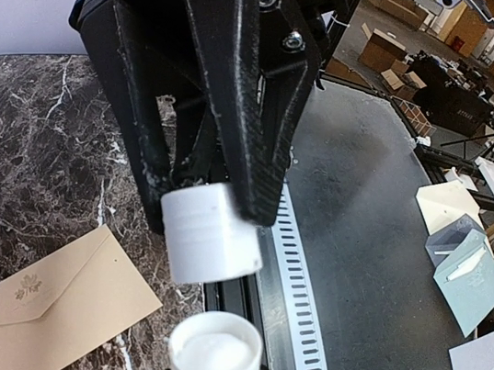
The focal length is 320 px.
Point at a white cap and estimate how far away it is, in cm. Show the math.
Pixel: (212, 246)
Edge pixels: (203, 185), (218, 280)
Apparent size = √((218 - 203)² + (280 - 185)²) = 96 px
Physical size ≈ 2.2 cm
Depth = focal length · physical size / apparent size = 320 · 2.2 / 96 = 7.3 cm
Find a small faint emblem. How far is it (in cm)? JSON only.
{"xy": [30, 285], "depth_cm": 27.3}
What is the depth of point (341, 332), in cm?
32.1
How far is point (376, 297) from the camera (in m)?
0.36
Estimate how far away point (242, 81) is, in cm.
6.7
